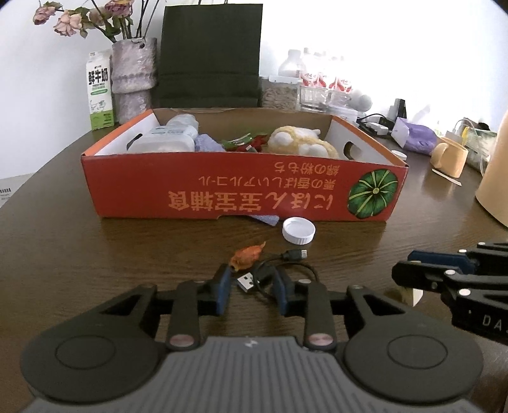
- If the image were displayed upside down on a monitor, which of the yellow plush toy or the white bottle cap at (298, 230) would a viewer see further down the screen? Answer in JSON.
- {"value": "the yellow plush toy"}
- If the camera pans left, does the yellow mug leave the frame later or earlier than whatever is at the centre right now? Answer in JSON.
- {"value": "earlier"}
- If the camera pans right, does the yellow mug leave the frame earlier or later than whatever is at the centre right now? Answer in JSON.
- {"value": "later"}
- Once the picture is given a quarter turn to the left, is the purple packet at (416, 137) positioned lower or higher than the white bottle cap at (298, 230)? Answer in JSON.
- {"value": "higher"}
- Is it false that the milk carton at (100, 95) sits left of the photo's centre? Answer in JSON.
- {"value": "no"}
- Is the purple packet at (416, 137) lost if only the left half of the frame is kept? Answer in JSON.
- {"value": "yes"}
